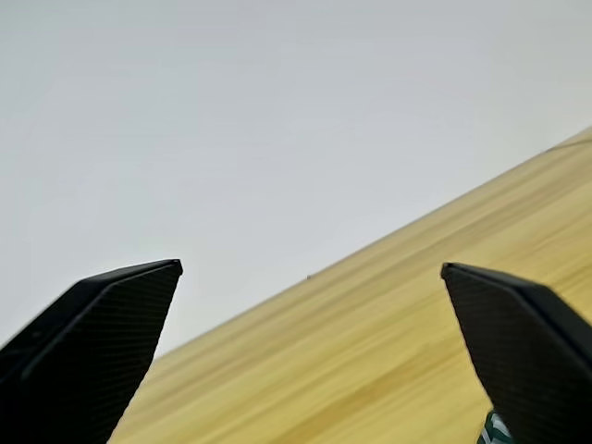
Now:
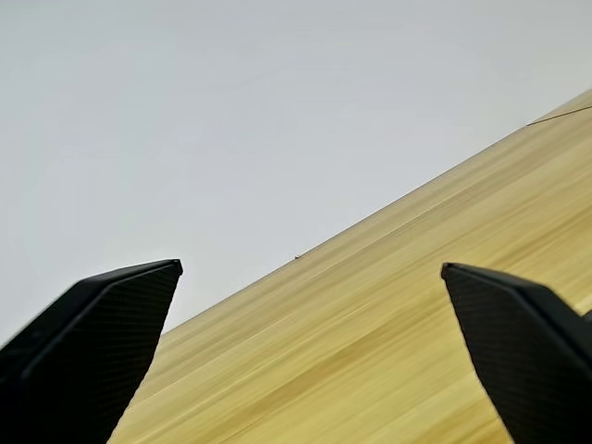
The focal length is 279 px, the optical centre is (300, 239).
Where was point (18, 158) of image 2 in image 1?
[41, 171]
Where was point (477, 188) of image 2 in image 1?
[498, 216]
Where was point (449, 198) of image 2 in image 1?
[468, 224]
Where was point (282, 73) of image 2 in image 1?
[302, 96]
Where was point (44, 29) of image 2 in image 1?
[74, 47]
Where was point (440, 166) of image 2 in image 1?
[457, 189]
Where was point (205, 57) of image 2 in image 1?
[229, 79]
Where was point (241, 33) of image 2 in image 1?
[265, 57]
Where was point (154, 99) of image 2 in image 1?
[178, 118]
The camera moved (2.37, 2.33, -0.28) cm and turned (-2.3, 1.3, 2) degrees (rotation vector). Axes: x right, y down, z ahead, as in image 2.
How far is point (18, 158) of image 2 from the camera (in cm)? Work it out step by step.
In image 1: (41, 171)
Lens distortion: small
With the camera's turn undone = (41, 171) rotated by (2.3, -1.3, -2) degrees = (24, 167)
Shift in y = 167 − 158 = 9 px, too small to triangulate
Estimated depth ≈ 69.5 cm
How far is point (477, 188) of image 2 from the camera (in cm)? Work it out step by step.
In image 1: (498, 216)
Lens distortion: small
With the camera's turn undone = (498, 216) rotated by (2.3, -1.3, -2) degrees = (488, 198)
Shift in x = 488 − 477 = 11 px
Pixels from centre = 488 − 300 = 188 px
Depth = (focal length × move right − pixels from centre × move ahead) / shift = (279 × 2.37 − 188 × (-0.28)) / 11 = (661.23 − (-52.64)) / 11 = 713.87 / 11 = 64.9 cm
